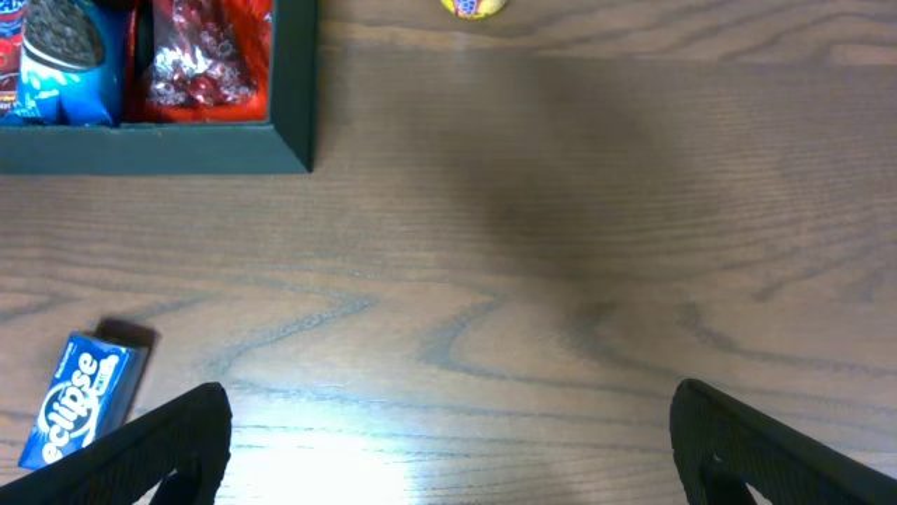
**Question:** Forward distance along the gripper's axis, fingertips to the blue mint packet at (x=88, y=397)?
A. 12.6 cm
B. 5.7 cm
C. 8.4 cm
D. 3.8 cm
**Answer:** A.

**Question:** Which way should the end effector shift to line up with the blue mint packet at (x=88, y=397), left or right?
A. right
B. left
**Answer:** B.

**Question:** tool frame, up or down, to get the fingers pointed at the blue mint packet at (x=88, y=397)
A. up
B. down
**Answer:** B.

